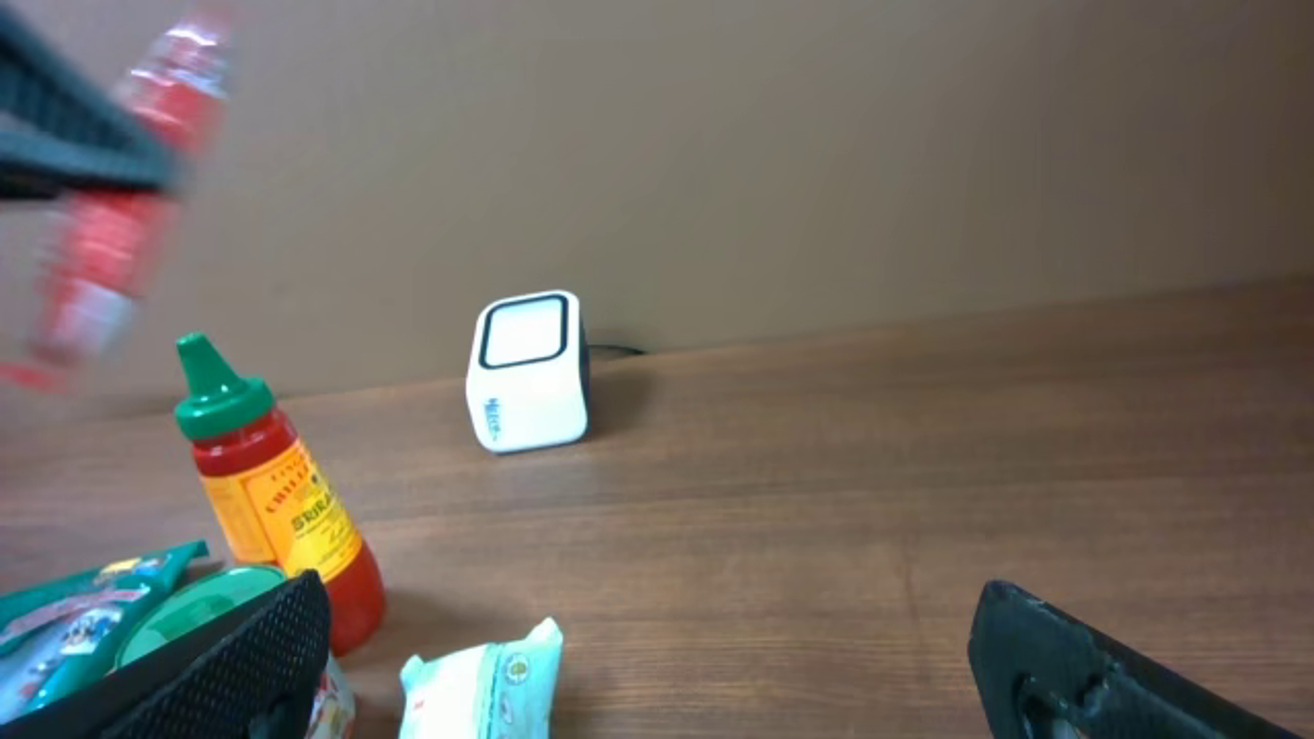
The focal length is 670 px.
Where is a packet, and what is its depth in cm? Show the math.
Position in the image: (477, 690)
Endpoints: (401, 678), (555, 678)
Size in the image = 555 − 401 = 154 px
Physical size ≈ 6.8 cm
Depth = focal length × physical size ÷ size in the image = 670 × 6.8 ÷ 154 = 29.6 cm
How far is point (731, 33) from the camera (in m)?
0.508
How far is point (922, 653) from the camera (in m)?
0.295
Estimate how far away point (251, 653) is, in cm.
7.6
